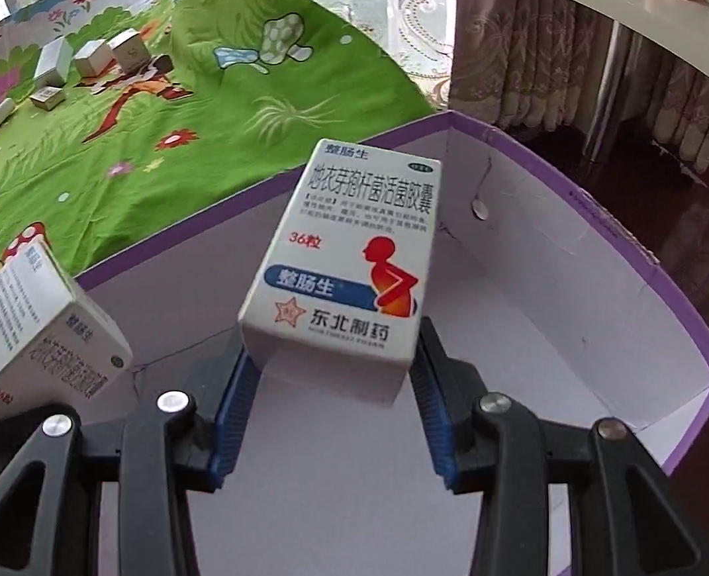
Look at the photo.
distance from camera to pixel (546, 361), in meters? A rough figure will do. 0.27
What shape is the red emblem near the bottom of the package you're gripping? A star.
Estimate how far from the lens the point at (629, 12) is. Report lengths in meters. A rough figure will do. 0.18
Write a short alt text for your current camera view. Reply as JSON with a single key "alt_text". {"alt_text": "A robot gripper holds a white medicine box with Chinese writing above an open bin with a purple rim, beside a green patterned cloth."}
Of pixel (96, 379) and pixel (58, 418), is the latter farther from the camera? Reply YES or NO. NO
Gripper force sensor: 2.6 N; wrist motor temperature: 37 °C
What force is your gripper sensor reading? 2.6 N
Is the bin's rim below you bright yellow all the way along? No, the rim is purple.
